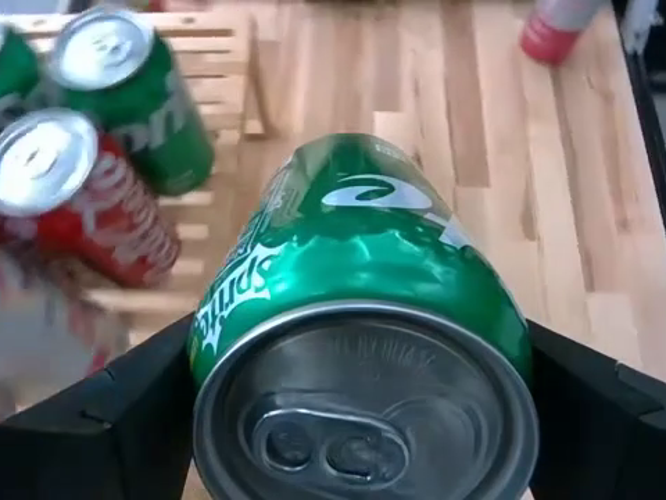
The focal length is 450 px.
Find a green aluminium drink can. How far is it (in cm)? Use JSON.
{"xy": [361, 360], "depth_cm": 7.0}
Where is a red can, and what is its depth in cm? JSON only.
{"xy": [548, 46], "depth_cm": 53.9}
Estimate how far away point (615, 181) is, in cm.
50.7
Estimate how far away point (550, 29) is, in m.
0.518
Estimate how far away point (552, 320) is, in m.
0.457
